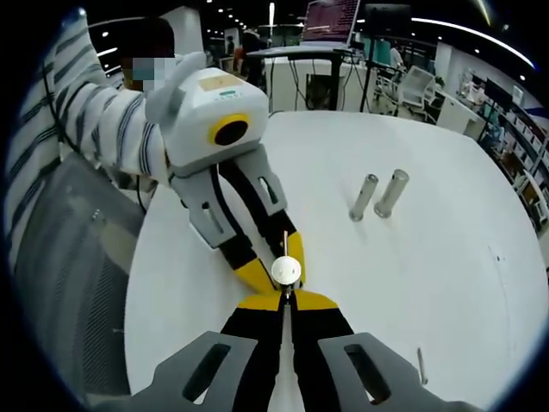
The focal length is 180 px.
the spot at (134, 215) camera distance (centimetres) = 22
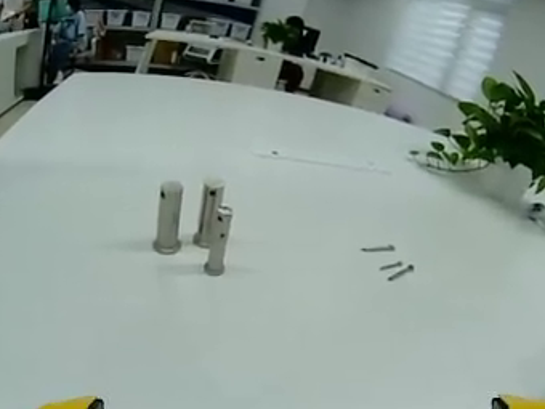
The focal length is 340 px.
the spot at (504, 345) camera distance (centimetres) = 29
